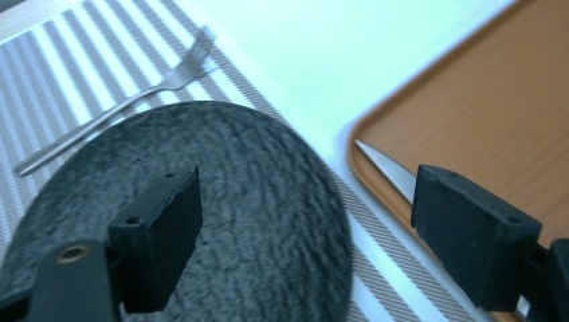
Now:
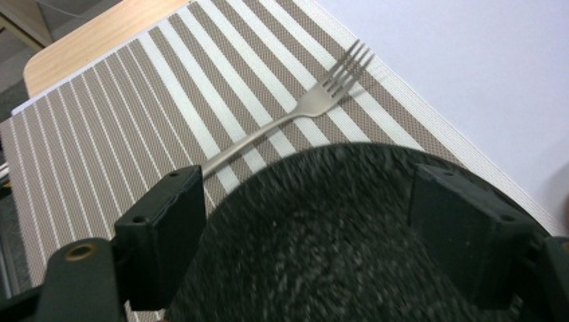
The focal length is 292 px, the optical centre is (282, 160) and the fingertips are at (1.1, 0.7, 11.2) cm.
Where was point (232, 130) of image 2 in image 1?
[105, 101]
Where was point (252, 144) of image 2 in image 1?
[119, 112]
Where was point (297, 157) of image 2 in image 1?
[155, 111]
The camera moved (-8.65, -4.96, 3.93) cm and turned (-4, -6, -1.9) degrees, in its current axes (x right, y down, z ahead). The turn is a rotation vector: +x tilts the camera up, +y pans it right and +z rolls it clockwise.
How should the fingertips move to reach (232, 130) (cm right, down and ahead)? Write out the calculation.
Match in image 1: (105, 101)
Lens distortion: small
With the camera's turn undone = (105, 101) rotated by (4, 6, 1.9) degrees = (144, 78)
Parallax in x = 144 - 232 = -88 px
Pixels from centre = 144 - 282 = -138 px
Depth = (focal length × move right - pixels from centre × move ahead) / parallax = (292 × (-8.65) - (-138) × 3.93) / (-88) = (-2525.8 - (-542.34)) / (-88) = -1983.46 / (-88) = 22.5 cm
Right of the camera = (x - centre x) × depth / focal length = (232 - 282) × 22.5 / 292 = -3.9 cm
Down from the camera = (y - centre y) × depth / focal length = (130 - 160) × 22.5 / 292 = -2.3 cm
From the fingertips = (right, down, depth) - fingertips = (-3.9, -2.3, 22.5) - (1.1, 0.7, 11.2) = (-5.0, -3.0, 11.3) cm
If I closed now, would that point be between the fingertips? no
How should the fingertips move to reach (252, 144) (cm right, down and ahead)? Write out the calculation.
Match in image 1: (119, 112)
Lens distortion: small
With the camera's turn undone = (119, 112) rotated by (4, 6, 1.9) degrees = (157, 89)
Parallax in x = 157 - 252 = -95 px
Pixels from centre = 157 - 282 = -125 px
Depth = (focal length × move right - pixels from centre × move ahead) / parallax = (292 × (-8.65) - (-125) × 3.93) / (-95) = (-2525.8 - (-491.25)) / (-95) = -2034.55 / (-95) = 21.4 cm
Right of the camera = (x - centre x) × depth / focal length = (252 - 282) × 21.4 / 292 = -2.2 cm
Down from the camera = (y - centre y) × depth / focal length = (144 - 160) × 21.4 / 292 = -1.2 cm
From the fingertips = (right, down, depth) - fingertips = (-2.2, -1.2, 21.4) - (1.1, 0.7, 11.2) = (-3.3, -1.9, 10.2) cm
If I closed now, would that point be between the fingertips? no
